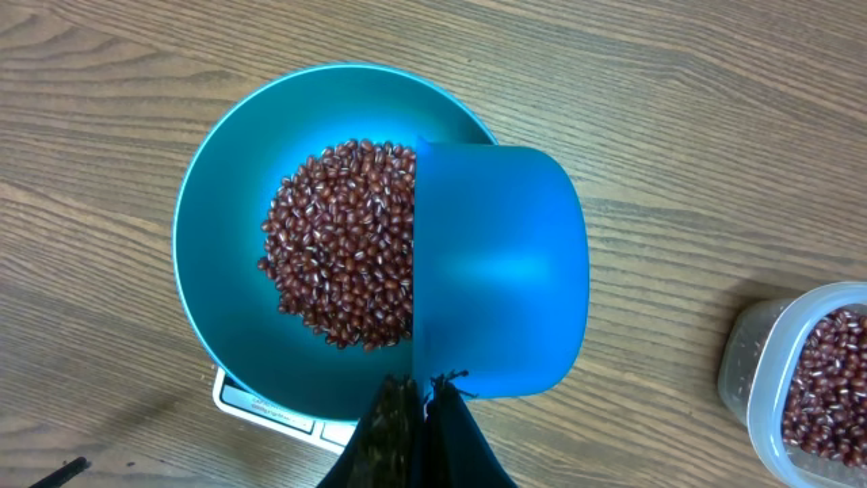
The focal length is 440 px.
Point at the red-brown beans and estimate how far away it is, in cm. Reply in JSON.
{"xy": [339, 244], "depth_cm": 24.7}
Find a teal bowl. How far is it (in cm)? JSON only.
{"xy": [224, 216], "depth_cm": 23.3}
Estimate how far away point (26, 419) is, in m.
0.32
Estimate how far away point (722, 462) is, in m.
0.30
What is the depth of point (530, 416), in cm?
30.3
